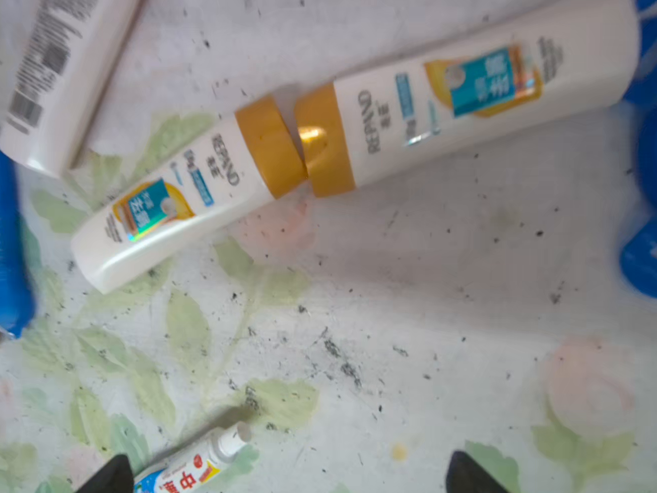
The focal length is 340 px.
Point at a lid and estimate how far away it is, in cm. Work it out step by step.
Location: (264, 129)
Opposite edges: (251, 104), (292, 188)
Size in the image = √((292 − 251)² + (188 − 104)²) = 93 px
Actual size ≈ 3.9 cm
Depth = focal length × actual size / size in the image = 340 × 3.9 / 93 = 14.3 cm
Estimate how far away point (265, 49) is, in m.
0.164
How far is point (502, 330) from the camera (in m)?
0.156
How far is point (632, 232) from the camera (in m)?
0.143
